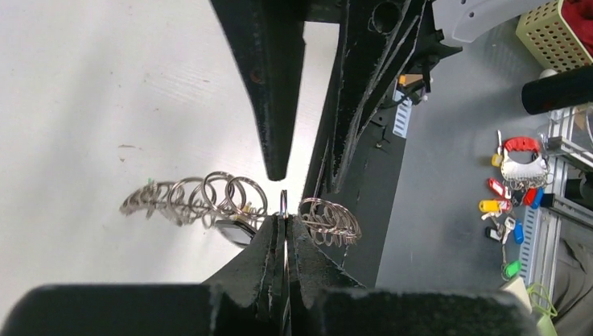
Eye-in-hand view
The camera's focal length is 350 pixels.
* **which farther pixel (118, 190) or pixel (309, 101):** Pixel (309, 101)
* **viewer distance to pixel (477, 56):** 67.6 centimetres
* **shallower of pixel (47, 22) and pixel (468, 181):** Pixel (47, 22)
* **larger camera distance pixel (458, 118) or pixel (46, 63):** Pixel (458, 118)
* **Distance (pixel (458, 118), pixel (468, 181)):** 11.7 centimetres
